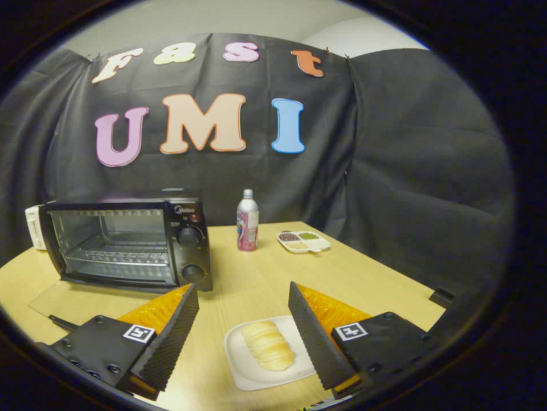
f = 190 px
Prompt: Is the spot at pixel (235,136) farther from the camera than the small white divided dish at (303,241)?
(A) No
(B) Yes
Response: (B) Yes

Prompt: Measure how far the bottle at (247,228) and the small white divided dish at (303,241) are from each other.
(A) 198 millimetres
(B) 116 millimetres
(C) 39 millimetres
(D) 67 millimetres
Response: (A) 198 millimetres

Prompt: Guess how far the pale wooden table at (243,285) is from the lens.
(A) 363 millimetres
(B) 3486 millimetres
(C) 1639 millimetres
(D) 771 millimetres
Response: (A) 363 millimetres

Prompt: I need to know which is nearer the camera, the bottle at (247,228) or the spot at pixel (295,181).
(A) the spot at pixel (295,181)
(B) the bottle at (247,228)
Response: (B) the bottle at (247,228)

